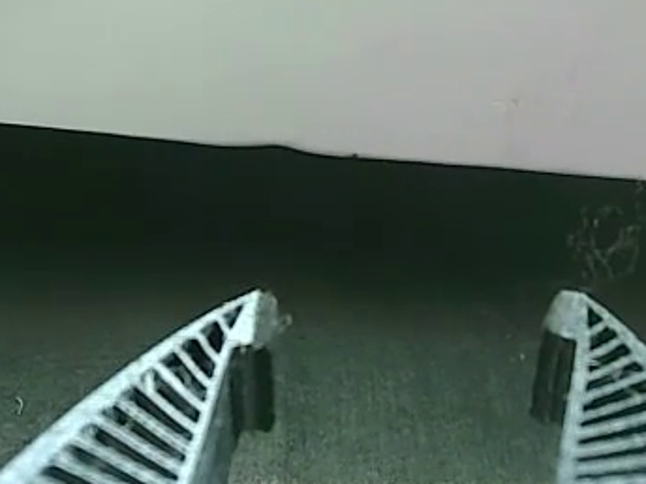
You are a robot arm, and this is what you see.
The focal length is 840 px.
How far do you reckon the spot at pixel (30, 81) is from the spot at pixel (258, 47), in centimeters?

Approx. 11.0 centimeters

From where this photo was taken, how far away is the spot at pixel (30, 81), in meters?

Approx. 0.407 meters

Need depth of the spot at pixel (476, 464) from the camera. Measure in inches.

Approx. 16.5 inches

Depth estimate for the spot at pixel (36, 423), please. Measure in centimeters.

Approx. 38.8 centimeters

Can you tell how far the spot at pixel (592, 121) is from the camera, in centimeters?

Approx. 47.1 centimeters

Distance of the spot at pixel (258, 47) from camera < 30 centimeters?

No

